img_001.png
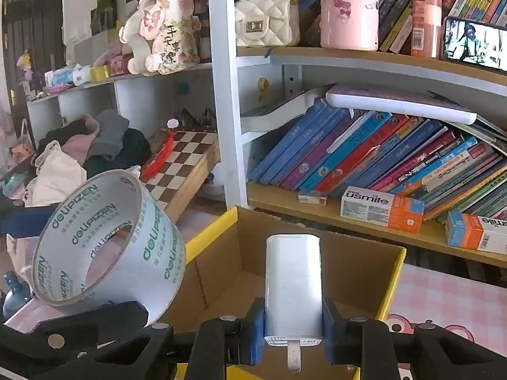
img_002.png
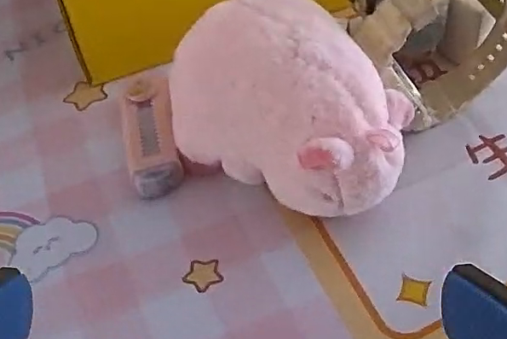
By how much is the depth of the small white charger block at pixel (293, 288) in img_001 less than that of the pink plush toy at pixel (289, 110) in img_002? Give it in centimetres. 10 cm
